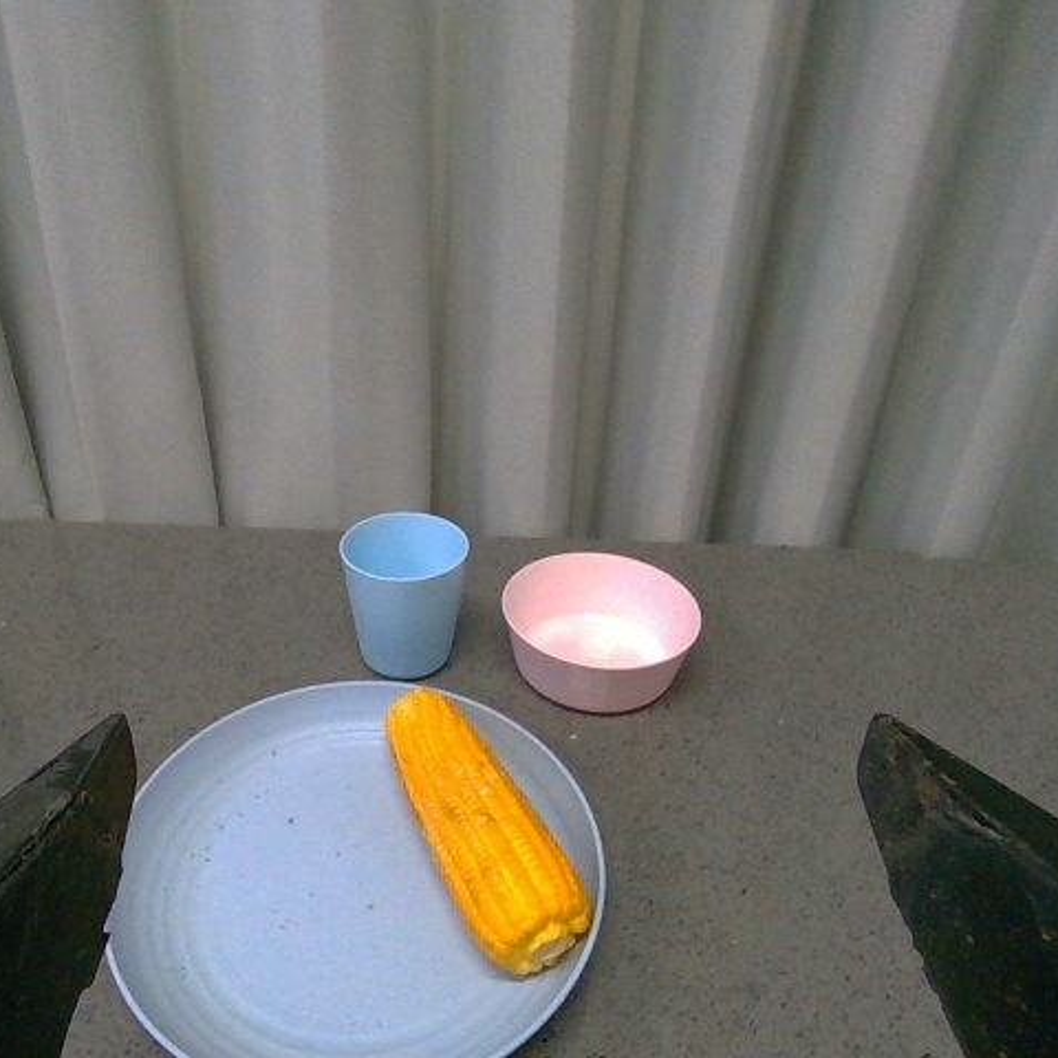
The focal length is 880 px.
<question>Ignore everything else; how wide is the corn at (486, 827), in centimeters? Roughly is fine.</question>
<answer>Somewhere near 5 cm.</answer>
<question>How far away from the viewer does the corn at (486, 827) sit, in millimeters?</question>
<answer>383 mm from the camera.</answer>
